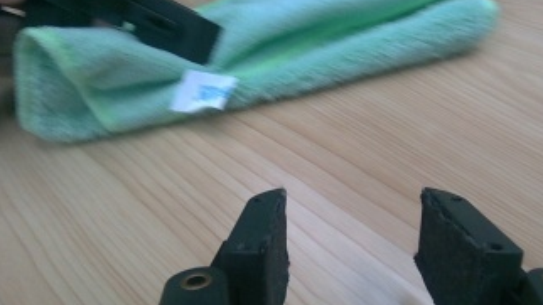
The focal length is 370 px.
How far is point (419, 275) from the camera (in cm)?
13.6
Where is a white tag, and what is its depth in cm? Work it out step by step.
Location: (203, 91)
Endpoints: (201, 110), (207, 73)
Size in pixels = √((207 − 201)² + (110 − 73)²) = 37 px
Real size ≈ 2.0 cm
Distance from the camera = focal length × real size ÷ size in pixels = 370 × 2.0 ÷ 37 = 20.0 cm
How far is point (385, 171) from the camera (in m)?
0.17
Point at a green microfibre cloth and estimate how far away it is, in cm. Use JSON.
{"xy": [301, 42], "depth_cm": 20.1}
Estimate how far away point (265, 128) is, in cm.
18.9
